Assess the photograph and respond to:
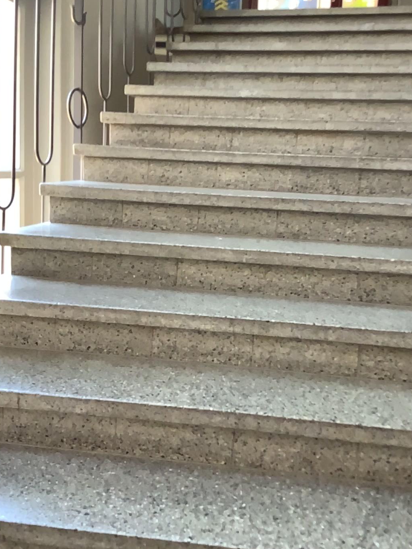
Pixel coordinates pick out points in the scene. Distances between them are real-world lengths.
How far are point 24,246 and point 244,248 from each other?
0.78 metres

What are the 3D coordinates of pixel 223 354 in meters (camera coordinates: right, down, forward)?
(0.05, 0.23, 1.88)

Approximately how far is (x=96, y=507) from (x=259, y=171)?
164cm

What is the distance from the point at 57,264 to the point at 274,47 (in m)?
2.20

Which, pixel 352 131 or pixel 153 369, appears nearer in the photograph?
pixel 153 369

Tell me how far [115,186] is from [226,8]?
2661mm

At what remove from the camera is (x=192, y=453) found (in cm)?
164

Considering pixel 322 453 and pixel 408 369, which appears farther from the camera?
pixel 408 369

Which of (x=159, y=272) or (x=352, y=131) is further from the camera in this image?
(x=352, y=131)

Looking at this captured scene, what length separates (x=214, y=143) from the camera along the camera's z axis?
9.51ft

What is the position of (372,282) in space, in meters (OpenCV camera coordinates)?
(0.55, 0.02, 2.08)

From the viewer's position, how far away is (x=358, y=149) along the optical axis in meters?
2.70

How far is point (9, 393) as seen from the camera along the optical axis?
170cm

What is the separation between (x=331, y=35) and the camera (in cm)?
380

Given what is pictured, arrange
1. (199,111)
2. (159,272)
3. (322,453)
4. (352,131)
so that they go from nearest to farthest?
(322,453), (159,272), (352,131), (199,111)

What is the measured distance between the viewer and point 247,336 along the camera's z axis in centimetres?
187

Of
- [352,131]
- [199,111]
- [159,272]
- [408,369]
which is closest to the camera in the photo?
[408,369]

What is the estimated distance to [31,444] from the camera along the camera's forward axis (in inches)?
67.4

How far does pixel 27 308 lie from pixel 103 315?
246mm

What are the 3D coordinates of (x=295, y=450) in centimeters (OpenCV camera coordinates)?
(22, 44, 160)

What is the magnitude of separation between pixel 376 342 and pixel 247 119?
1.61 metres

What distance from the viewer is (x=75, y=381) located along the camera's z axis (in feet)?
5.78

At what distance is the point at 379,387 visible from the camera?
70.4 inches
